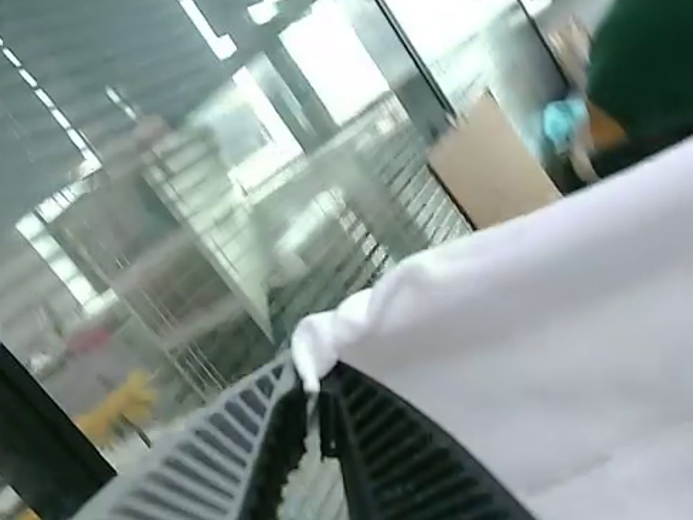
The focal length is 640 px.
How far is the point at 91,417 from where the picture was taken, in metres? Approx. 0.558 m.
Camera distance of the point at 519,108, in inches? Approx. 73.2 in.
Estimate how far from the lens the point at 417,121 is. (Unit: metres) Approx. 1.367 m.
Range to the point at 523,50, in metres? Approx. 2.120 m.
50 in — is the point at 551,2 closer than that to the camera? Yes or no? No.
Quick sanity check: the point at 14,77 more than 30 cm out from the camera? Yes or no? Yes.
